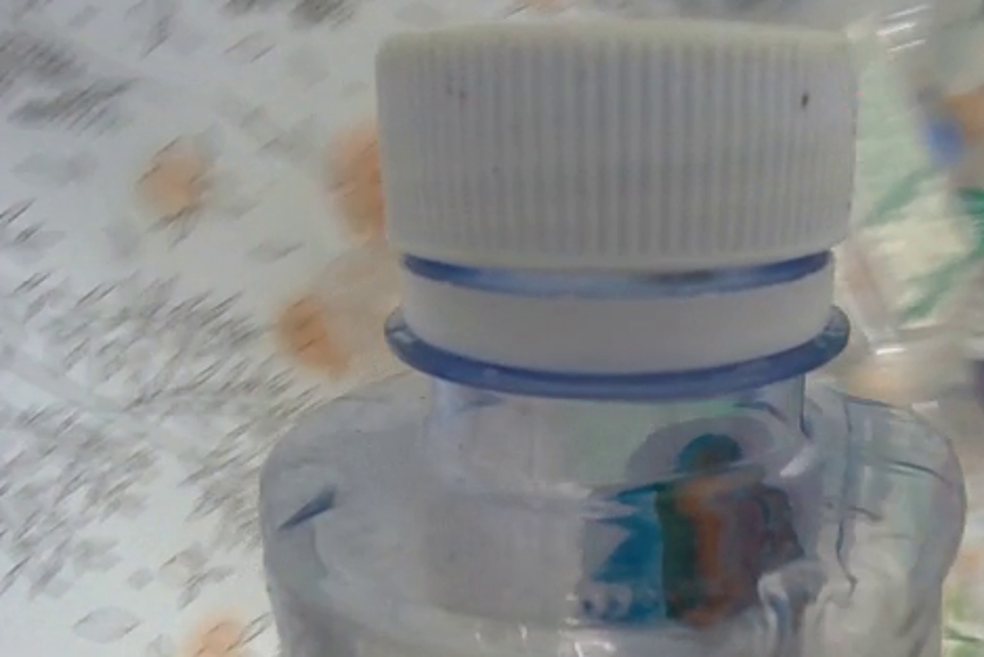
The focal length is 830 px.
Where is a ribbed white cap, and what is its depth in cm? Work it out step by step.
Location: (619, 147)
Edges: (616, 24), (616, 269)
Size in the image = 269 - 24 = 245 px
Physical size ≈ 1.6 cm
Distance = focal length · physical size / size in the image = 830 · 1.6 / 245 = 5.4 cm
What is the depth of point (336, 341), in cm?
20.2
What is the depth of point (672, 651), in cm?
5.6
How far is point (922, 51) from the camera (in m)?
0.246
